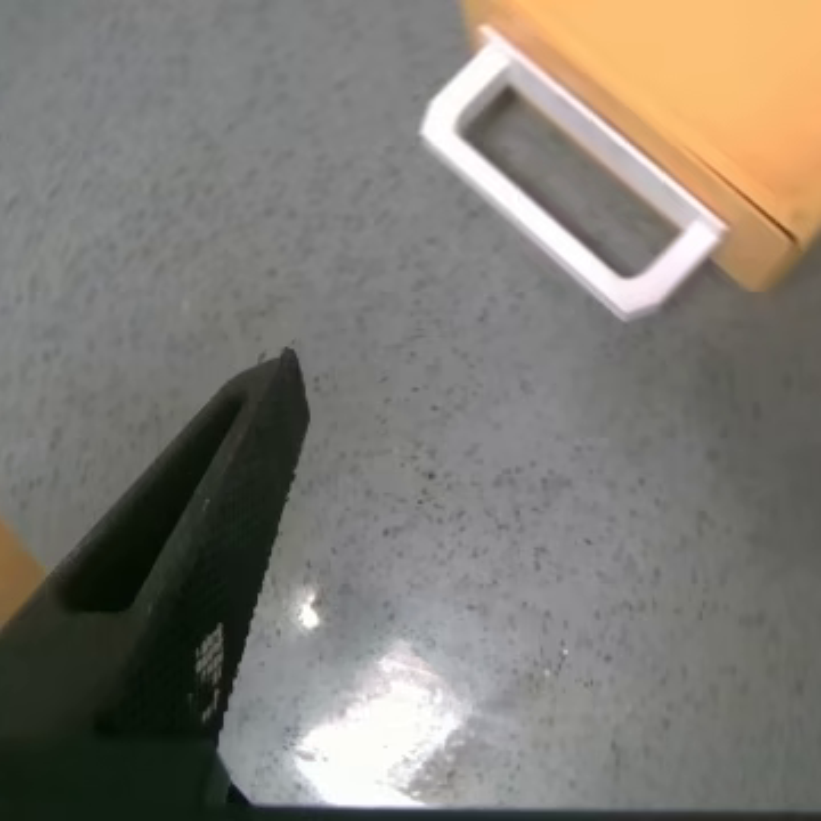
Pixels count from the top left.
**Question:** More than 13 cm wide: is that true of the glossy white plastic handle? Answer yes or no.
**Answer:** No

**Question:** How long does the glossy white plastic handle measure from end to end? Reply in plain English.
**Answer:** I'd put the glossy white plastic handle at 14.7 cm.

